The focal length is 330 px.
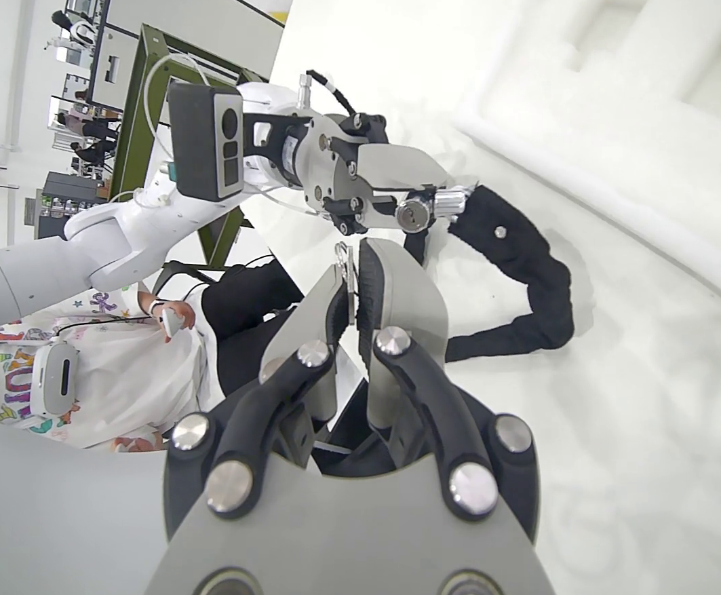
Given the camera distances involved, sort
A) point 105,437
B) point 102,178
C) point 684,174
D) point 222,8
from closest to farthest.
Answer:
point 684,174
point 105,437
point 222,8
point 102,178

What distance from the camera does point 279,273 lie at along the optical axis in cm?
85.2

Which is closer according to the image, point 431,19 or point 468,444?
point 468,444

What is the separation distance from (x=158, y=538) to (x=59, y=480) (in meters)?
0.107

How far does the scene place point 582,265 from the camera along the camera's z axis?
0.790 ft

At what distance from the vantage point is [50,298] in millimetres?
378

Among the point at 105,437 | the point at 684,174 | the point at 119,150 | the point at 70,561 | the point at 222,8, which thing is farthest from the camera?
the point at 222,8

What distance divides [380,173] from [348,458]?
2.528 ft

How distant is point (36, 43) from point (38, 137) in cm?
150.8

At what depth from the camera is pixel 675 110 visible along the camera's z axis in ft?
0.542

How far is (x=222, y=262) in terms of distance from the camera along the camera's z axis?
47.00 inches

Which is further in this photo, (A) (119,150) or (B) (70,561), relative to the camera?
(A) (119,150)

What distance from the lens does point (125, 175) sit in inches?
33.39

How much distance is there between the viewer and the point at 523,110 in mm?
229

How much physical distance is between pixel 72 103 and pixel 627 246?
7367 millimetres

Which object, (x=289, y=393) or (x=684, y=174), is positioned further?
(x=684, y=174)

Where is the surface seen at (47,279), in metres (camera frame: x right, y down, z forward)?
(-0.367, -0.020, 0.366)

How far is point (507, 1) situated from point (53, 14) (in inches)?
268.98

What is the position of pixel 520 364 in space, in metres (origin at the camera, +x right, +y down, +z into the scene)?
(0.139, 0.059, 0.283)

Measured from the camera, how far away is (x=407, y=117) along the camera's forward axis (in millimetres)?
355

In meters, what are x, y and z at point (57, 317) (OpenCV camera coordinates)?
(-0.728, 0.051, 0.761)

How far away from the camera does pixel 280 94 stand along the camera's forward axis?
30.1cm

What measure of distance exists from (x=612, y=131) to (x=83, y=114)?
23.307 ft
